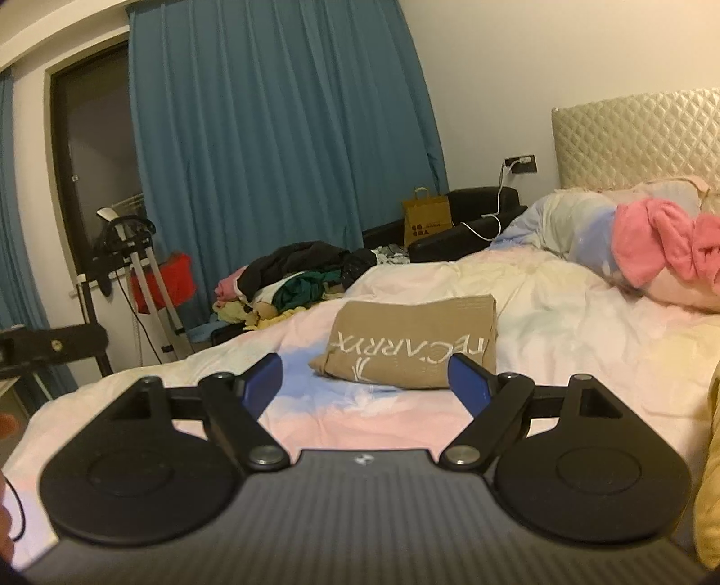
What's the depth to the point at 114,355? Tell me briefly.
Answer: Somewhere near 5.0 feet.
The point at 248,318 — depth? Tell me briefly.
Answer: I'd estimate 4.6 feet.
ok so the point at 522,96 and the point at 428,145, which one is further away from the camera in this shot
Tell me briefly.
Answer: Looks like the point at 428,145.
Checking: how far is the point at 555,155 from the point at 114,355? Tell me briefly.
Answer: 8.4 feet
